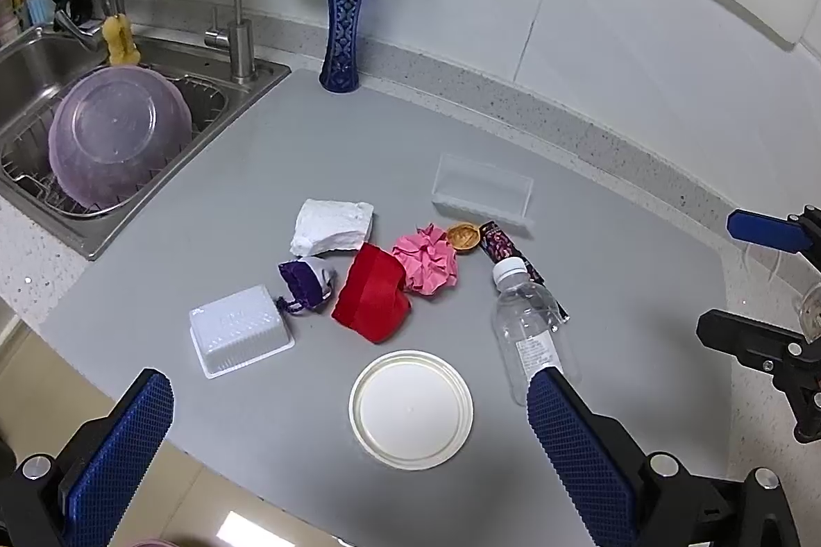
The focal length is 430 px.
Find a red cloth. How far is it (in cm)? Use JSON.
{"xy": [372, 294], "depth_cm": 32.3}
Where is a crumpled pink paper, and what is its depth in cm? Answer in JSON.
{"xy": [425, 259], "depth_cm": 36.3}
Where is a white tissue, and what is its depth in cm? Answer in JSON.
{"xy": [332, 228], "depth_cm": 38.0}
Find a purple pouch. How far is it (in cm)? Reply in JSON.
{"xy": [307, 282], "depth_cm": 34.7}
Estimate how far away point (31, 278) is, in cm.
35.3
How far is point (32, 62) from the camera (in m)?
0.721
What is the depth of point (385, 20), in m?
0.529
